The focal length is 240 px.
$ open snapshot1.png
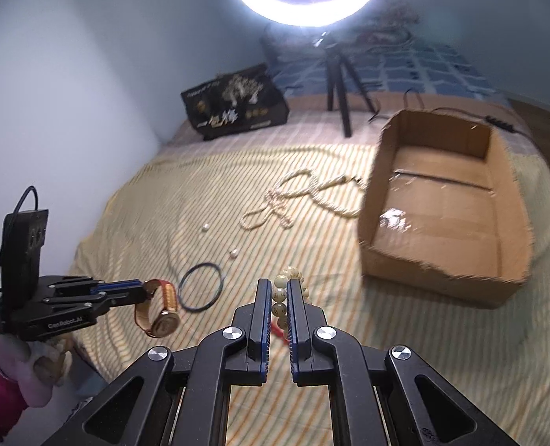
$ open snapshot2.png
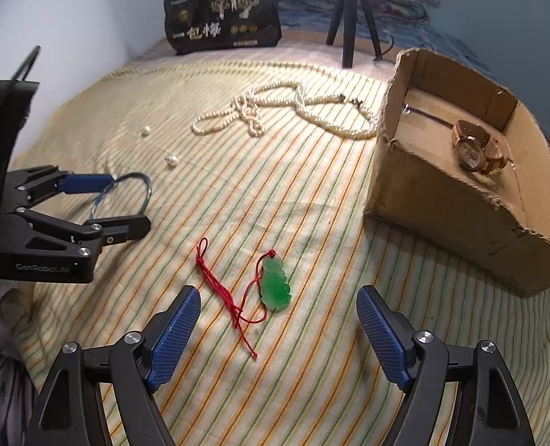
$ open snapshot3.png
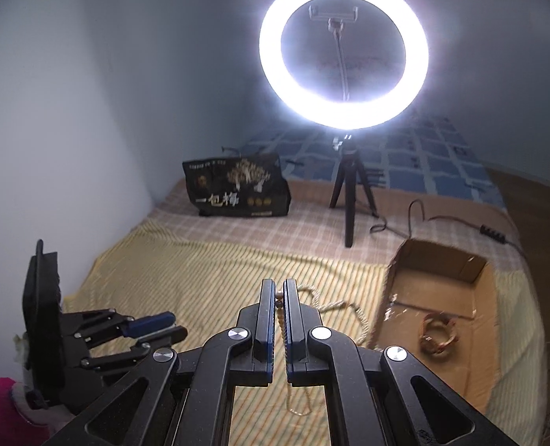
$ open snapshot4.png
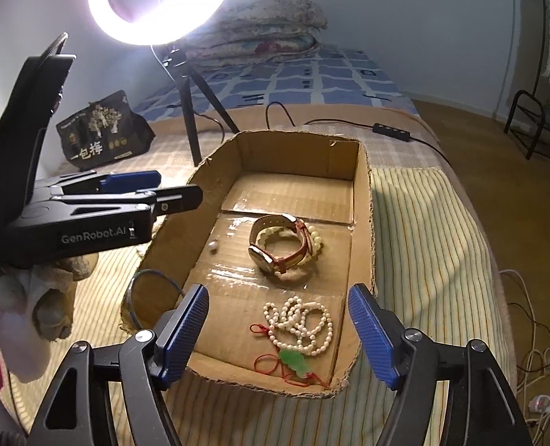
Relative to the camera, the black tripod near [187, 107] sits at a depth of 34.4 cm.
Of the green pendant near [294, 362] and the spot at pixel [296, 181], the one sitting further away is the spot at pixel [296, 181].
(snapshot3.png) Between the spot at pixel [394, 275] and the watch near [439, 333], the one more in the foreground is the watch near [439, 333].
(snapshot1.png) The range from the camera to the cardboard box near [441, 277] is 15.2 cm.
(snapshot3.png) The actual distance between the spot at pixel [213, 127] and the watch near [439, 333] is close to 90.9 cm.
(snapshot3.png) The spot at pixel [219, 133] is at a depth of 88.0 cm.
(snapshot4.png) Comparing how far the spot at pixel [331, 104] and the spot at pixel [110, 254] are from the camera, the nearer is the spot at pixel [110, 254].
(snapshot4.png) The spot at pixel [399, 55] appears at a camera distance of 110.1 cm.
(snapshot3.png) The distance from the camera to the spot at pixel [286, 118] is 115.3 cm.
